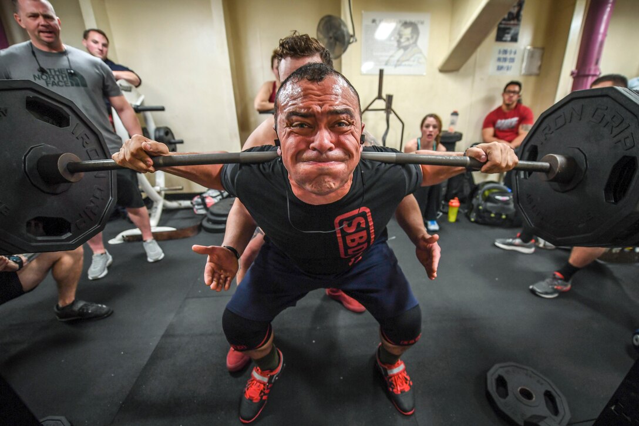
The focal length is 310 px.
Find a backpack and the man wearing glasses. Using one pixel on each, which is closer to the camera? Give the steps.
Backpack: at (493, 206), depth ~ 233.3 cm
Man wearing glasses: at (508, 118), depth ~ 270.6 cm
Depths: 233.3 < 270.6
Closer to the camera: backpack
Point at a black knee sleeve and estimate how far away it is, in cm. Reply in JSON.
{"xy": [245, 331], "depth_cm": 101.5}
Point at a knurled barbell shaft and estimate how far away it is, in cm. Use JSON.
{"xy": [273, 154], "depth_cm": 88.7}
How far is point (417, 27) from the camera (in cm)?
275.5
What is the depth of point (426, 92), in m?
2.958
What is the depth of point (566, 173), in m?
0.857
